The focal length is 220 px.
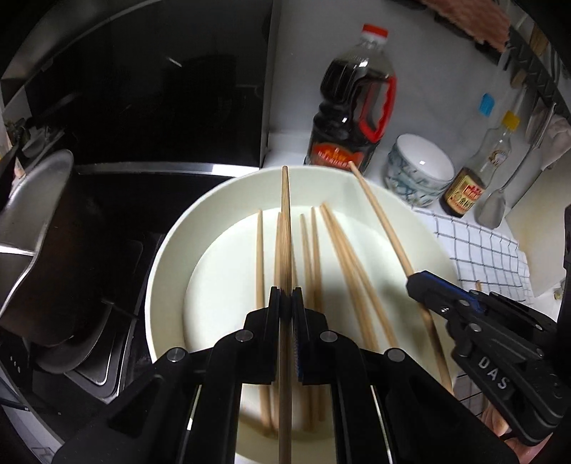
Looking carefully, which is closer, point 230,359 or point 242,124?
point 230,359

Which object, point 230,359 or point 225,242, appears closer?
point 230,359

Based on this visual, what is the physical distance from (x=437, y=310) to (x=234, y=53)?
0.32m

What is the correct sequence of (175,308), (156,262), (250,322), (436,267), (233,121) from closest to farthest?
(250,322) → (156,262) → (175,308) → (436,267) → (233,121)

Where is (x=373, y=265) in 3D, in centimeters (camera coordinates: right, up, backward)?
(10.4, -3.2, -24.2)

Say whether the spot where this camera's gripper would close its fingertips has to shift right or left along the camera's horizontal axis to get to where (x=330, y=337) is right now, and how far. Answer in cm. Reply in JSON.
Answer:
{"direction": "right", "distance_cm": 1.7}

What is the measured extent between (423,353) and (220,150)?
0.39m

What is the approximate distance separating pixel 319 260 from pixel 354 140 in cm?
16.4

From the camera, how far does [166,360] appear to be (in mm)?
60

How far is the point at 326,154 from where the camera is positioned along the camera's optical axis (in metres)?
0.28

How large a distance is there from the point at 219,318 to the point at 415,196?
12.69 inches

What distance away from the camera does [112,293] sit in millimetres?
195

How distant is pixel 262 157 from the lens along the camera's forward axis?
0.34 m

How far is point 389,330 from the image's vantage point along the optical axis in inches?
7.64

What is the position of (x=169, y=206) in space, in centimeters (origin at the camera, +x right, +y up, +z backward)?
(-17.1, 4.7, -28.8)

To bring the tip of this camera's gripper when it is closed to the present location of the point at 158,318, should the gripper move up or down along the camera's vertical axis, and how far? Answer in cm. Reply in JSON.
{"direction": "down", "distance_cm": 2.6}

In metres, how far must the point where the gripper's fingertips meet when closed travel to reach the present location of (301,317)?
0.04

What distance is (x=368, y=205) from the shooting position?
25.5cm

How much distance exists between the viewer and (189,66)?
0.642 feet

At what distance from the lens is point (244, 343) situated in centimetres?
7.2

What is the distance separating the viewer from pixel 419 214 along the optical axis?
31.3 cm

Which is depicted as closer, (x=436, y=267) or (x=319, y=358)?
(x=319, y=358)

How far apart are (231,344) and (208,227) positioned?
16.4 cm

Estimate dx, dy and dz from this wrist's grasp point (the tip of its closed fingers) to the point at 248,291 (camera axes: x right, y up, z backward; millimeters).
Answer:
(-36, -16, -78)

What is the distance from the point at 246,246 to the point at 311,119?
0.26m

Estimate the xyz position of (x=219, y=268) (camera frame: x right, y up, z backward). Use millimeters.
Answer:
(-68, -31, -217)

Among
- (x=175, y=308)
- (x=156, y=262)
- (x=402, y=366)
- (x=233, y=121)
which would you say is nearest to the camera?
(x=402, y=366)
